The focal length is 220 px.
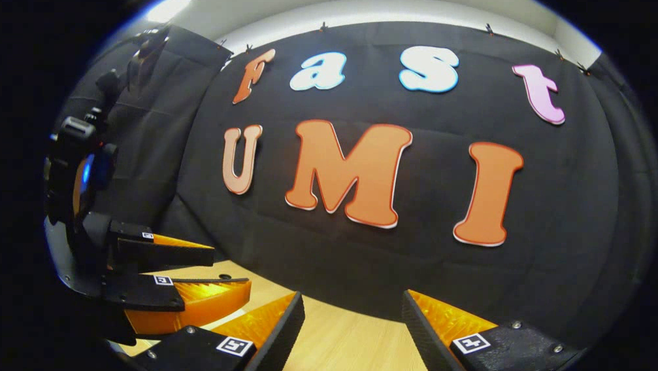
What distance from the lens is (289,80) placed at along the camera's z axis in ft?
2.451

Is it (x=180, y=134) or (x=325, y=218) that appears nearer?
(x=325, y=218)

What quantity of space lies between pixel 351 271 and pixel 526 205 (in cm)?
57.6

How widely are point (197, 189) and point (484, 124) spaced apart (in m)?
1.267

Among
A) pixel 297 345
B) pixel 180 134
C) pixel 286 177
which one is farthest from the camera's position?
pixel 180 134

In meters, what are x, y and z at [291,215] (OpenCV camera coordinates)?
(-0.127, 0.112, 0.684)

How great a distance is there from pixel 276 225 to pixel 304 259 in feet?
0.549

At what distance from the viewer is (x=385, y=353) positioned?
38.0 centimetres

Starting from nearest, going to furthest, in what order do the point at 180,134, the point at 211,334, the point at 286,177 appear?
the point at 211,334 → the point at 286,177 → the point at 180,134

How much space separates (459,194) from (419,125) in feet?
0.773

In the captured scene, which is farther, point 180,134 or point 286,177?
point 180,134

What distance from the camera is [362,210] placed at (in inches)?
22.43

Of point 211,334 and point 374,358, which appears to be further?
point 374,358

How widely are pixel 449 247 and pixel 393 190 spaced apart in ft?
0.779

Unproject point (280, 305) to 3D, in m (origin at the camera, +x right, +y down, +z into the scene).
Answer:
(-0.035, 0.090, 0.117)

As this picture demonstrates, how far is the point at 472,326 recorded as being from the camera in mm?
65

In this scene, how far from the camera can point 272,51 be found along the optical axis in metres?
0.853

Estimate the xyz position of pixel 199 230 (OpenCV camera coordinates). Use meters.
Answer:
(-0.672, 0.242, 0.902)

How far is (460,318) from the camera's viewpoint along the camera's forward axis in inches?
3.04

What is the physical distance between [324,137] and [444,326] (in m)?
0.618

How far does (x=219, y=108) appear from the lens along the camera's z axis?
958 mm

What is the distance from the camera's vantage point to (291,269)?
700 mm

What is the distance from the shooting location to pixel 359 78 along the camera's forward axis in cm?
61.1
